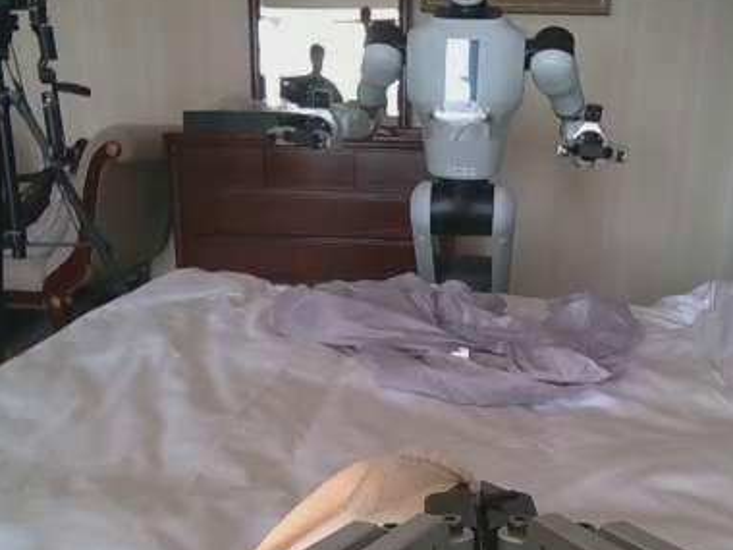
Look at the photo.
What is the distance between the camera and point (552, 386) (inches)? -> Around 38.4 in.
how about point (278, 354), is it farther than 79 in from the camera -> No.
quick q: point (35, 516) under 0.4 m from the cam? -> No.
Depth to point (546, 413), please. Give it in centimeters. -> Around 95.2 cm.
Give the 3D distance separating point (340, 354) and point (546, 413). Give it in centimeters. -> Around 34.7 cm.
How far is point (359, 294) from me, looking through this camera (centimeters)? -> Around 127.3 cm.
